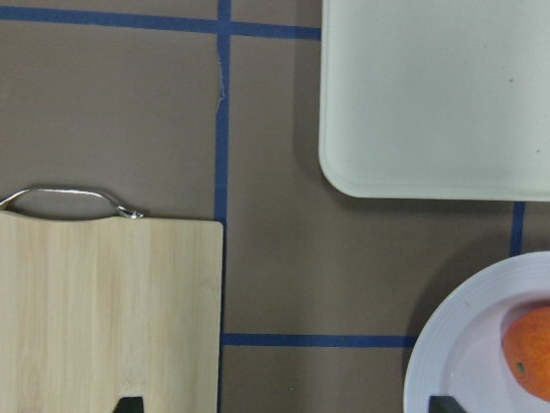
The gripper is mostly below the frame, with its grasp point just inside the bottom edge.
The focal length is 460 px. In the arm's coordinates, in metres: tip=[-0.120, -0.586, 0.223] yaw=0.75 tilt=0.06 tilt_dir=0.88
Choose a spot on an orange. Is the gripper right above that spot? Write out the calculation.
Orange: at (534, 340)
Spot straight below the gripper: (245, 286)
Error right in the image ~ 0.227 m
Error up in the image ~ -0.044 m
Image right, in the arm's axes = (cos(yaw), sin(yaw)) = (cos(0.75), sin(0.75)) = (0.732, 0.682)
Image up, in the arm's axes = (-sin(yaw), cos(yaw)) = (-0.682, 0.732)
Move = error right * image right + error up * image up = 0.227 * (0.732, 0.682) + (-0.044) * (-0.682, 0.732) = (0.196, 0.123) m
Goal = tip + move = (-0.120, -0.586) + (0.196, 0.123) = (0.076, -0.463) m
Distance to move = sqrt(0.196**2 + 0.123**2) = 0.231 m
Lined up (within 0.02 m)? 0.231 >= 0.02, so no
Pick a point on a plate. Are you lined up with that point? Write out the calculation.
Plate: at (456, 361)
Spot straight below the gripper: (245, 286)
Error right in the image ~ 0.168 m
Error up in the image ~ -0.061 m
Image right, in the arm's axes = (cos(yaw), sin(yaw)) = (cos(0.75), sin(0.75)) = (0.732, 0.682)
Image up, in the arm's axes = (-sin(yaw), cos(yaw)) = (-0.682, 0.732)
Move = error right * image right + error up * image up = 0.168 * (0.732, 0.682) + (-0.061) * (-0.682, 0.732) = (0.165, 0.070) m
Goal = tip + move = (-0.120, -0.586) + (0.165, 0.070) = (0.045, -0.516) m
Distance to move = sqrt(0.165**2 + 0.070**2) = 0.179 m
Lined up (within 0.02 m)? 0.179 >= 0.02, so no
